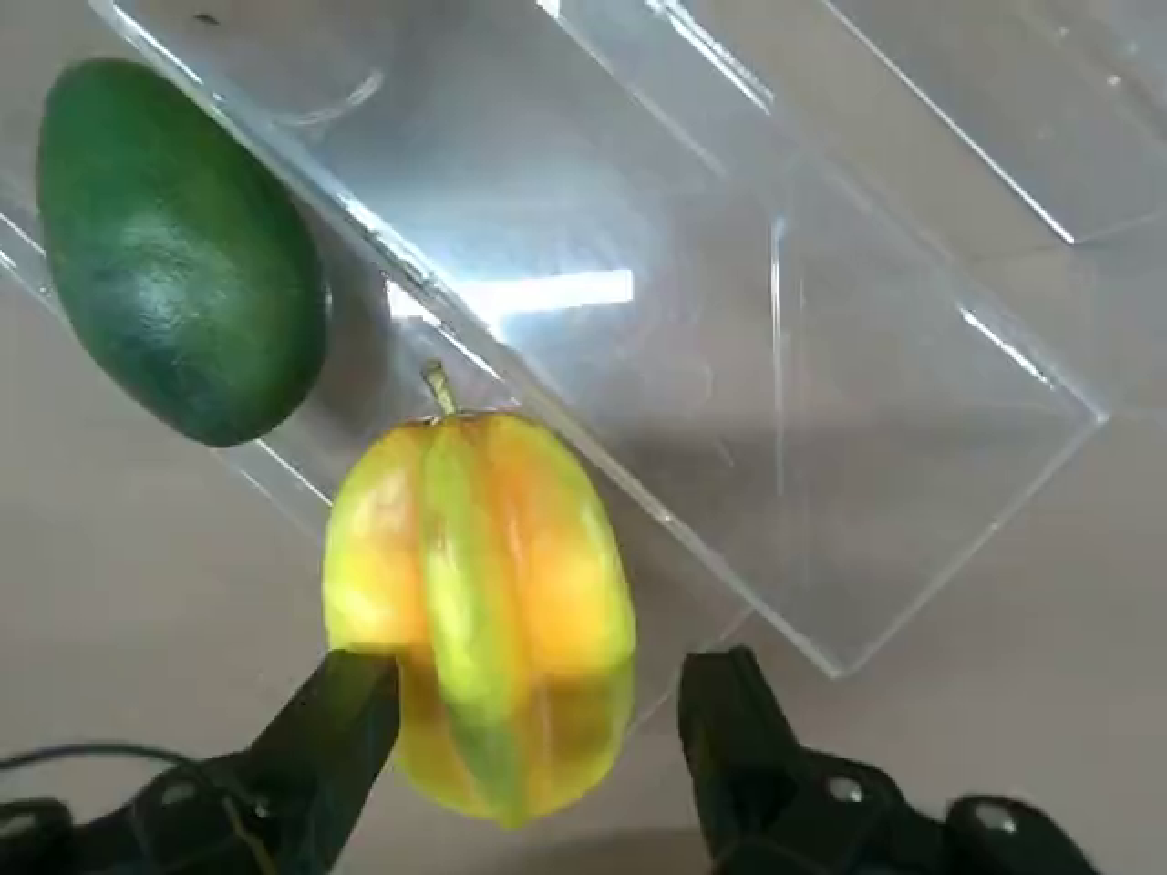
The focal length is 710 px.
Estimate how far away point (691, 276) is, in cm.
22.8
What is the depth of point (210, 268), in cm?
15.2
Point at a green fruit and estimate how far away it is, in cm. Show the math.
Pixel: (185, 263)
Edges: (83, 343), (254, 159)
Size in the image = √((254 − 83)² + (343 − 159)²) = 251 px
True size ≈ 5.7 cm
Depth = focal length × true size ÷ size in the image = 710 × 5.7 ÷ 251 = 16.1 cm
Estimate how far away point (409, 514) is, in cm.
15.5
